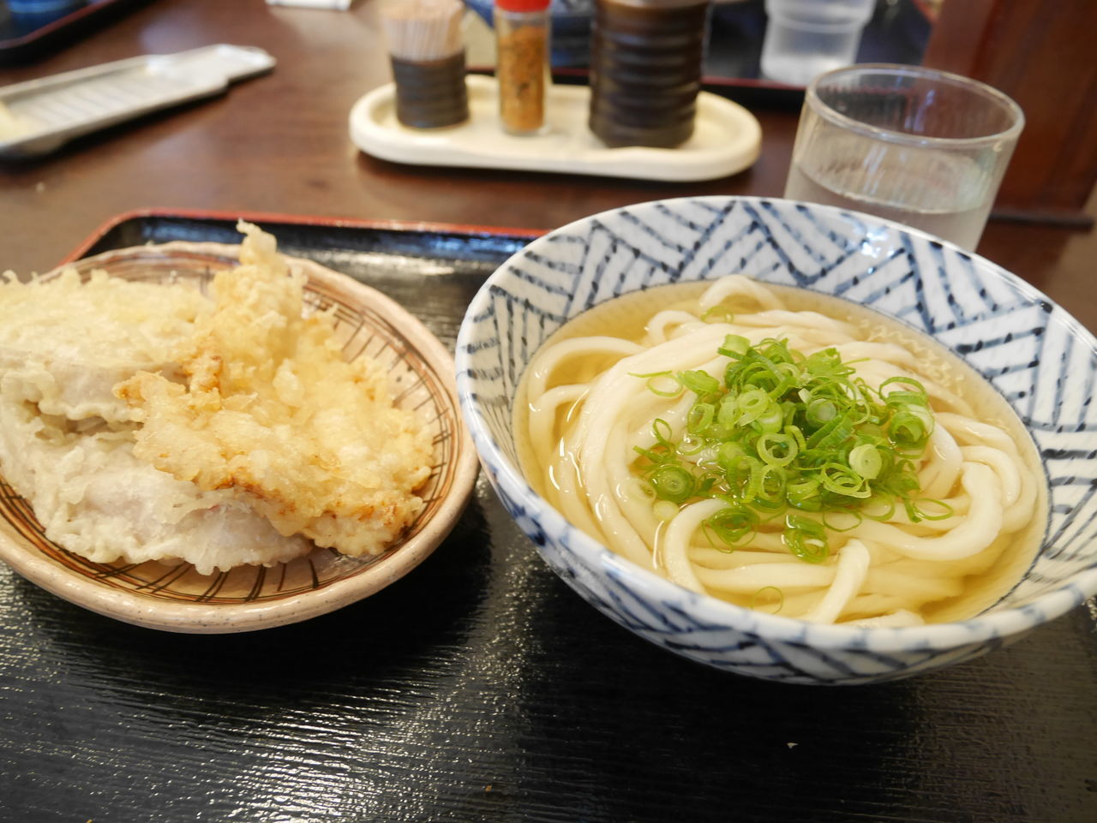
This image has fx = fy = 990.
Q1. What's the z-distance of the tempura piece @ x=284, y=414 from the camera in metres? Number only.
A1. 0.281

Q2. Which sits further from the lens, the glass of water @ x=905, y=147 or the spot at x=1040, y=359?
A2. glass of water @ x=905, y=147

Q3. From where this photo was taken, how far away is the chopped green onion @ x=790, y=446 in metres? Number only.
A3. 0.241

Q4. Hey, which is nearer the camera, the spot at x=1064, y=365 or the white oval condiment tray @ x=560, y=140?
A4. spot at x=1064, y=365

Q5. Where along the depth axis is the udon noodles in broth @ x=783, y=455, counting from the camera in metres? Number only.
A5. 0.241

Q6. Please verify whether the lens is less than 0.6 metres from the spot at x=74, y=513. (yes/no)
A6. yes

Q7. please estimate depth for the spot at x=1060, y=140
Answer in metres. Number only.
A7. 0.407

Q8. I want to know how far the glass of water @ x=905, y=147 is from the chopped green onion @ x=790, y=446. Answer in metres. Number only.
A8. 0.147

